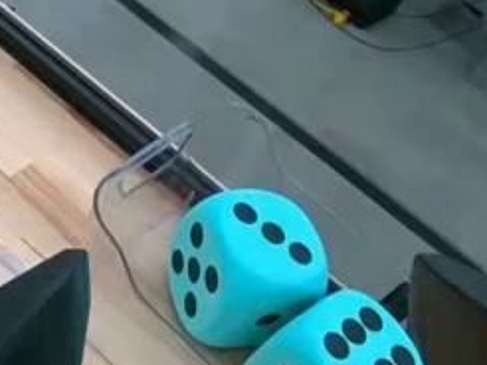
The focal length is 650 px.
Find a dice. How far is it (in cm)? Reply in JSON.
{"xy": [246, 266], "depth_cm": 39.0}
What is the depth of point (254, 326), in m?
0.409
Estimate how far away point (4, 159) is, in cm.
47.5
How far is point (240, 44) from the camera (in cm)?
238.6
